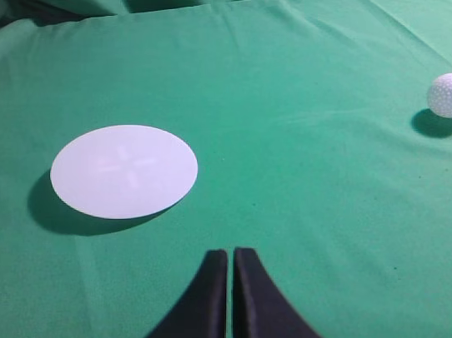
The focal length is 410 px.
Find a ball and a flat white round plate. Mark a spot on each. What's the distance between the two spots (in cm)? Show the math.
Ball: pixel (450, 94), depth ≈ 35.5 cm
Flat white round plate: pixel (124, 171), depth ≈ 33.6 cm
Difference across the image ≈ 28.3 cm
Depth difference = 35.5 − 33.6 = 1.9 cm
Total distance = √(difference across the image² + depth difference²) = √(28.3² + 1.9²) = 28.4 cm
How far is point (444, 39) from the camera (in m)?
0.509
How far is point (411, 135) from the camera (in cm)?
36.4
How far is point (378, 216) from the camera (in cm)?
29.4
